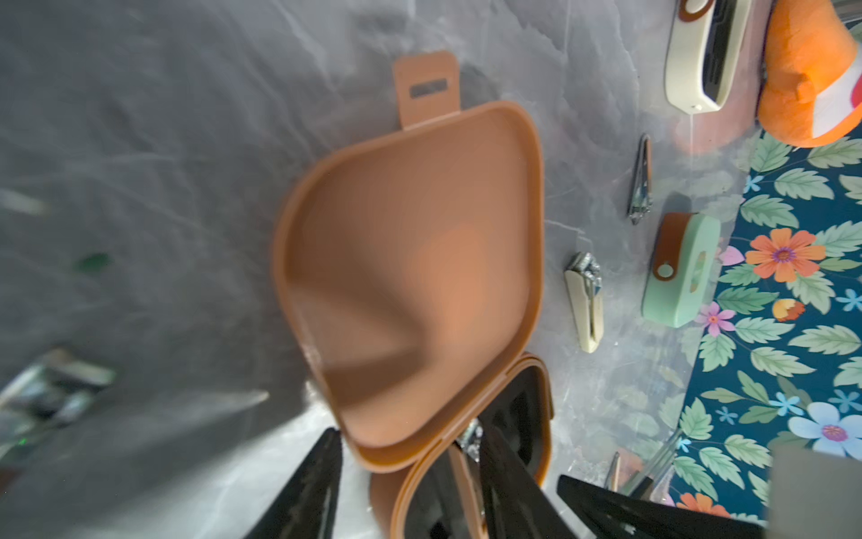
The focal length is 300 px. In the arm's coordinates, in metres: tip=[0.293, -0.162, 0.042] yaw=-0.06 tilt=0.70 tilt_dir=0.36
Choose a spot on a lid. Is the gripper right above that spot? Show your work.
Lid: pixel (408, 242)
Spot straight below the gripper: (369, 394)
Gap right in the picture ≈ 0.014 m
Gap up in the picture ≈ 0.057 m
Picture right, in the arm's axes = (cos(yaw), sin(yaw)) = (cos(-0.06), sin(-0.06)) = (0.998, -0.060)
Picture up, in the arm's axes = (-sin(yaw), cos(yaw)) = (0.060, 0.998)
Move = gap right * picture right + gap up * picture up = 0.014 * (0.998, -0.060) + 0.057 * (0.060, 0.998) = (0.017, 0.056) m
New position = tip + move = (0.293, -0.162) + (0.017, 0.056) = (0.310, -0.106) m
Length of the move = sqrt(0.017^2 + 0.056^2) = 0.059 m
Lined up (within 0.02 m)? 0.059 >= 0.02, so no
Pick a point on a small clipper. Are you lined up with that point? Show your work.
Small clipper: pixel (582, 272)
Spot straight below the gripper: (369, 394)
Gap right in the picture ≈ 0.146 m
Gap up in the picture ≈ 0.030 m
Picture right, in the arm's axes = (cos(yaw), sin(yaw)) = (cos(-0.06), sin(-0.06)) = (0.998, -0.060)
Picture up, in the arm's axes = (-sin(yaw), cos(yaw)) = (0.060, 0.998)
Move = gap right * picture right + gap up * picture up = 0.146 * (0.998, -0.060) + 0.030 * (0.060, 0.998) = (0.148, 0.021) m
New position = tip + move = (0.293, -0.162) + (0.148, 0.021) = (0.441, -0.141) m
Length of the move = sqrt(0.148^2 + 0.021^2) = 0.149 m
Lined up (within 0.02 m)? 0.149 >= 0.02, so no
